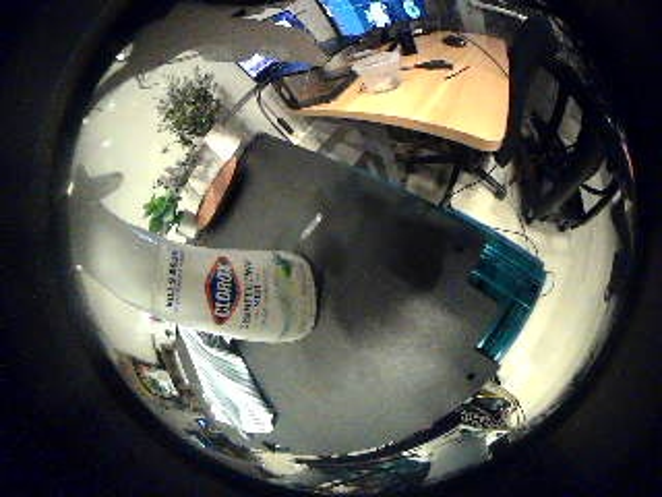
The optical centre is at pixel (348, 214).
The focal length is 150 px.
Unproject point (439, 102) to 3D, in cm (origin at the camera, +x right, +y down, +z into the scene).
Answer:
(16.9, -20.2, 23.3)

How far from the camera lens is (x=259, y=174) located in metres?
0.361

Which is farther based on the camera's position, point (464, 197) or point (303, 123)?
point (464, 197)

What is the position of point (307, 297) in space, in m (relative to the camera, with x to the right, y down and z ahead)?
(-0.046, 0.092, 0.144)

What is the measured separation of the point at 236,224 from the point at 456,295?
412 millimetres

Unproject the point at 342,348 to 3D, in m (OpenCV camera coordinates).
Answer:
(-0.009, 0.144, 0.125)

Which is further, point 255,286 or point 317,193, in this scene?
point 317,193

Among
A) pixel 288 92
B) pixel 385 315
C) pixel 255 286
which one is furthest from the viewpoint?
pixel 288 92

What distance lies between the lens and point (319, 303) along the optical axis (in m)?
0.158

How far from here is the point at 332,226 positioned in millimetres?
198

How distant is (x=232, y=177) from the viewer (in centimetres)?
35.8

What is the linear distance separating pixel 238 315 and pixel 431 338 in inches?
6.18

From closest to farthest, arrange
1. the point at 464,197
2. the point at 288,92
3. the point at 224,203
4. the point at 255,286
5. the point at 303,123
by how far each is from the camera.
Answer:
the point at 255,286 → the point at 224,203 → the point at 288,92 → the point at 303,123 → the point at 464,197

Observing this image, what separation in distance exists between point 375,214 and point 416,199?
50 millimetres

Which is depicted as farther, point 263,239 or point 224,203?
point 224,203

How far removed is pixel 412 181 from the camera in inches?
40.64

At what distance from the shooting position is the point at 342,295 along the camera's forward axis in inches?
6.03

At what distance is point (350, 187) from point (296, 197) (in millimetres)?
99

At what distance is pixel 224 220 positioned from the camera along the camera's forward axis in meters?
0.352

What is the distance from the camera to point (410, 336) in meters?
0.109

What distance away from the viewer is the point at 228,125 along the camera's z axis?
0.499m

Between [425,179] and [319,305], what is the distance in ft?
3.445

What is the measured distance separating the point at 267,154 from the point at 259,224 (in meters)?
0.238
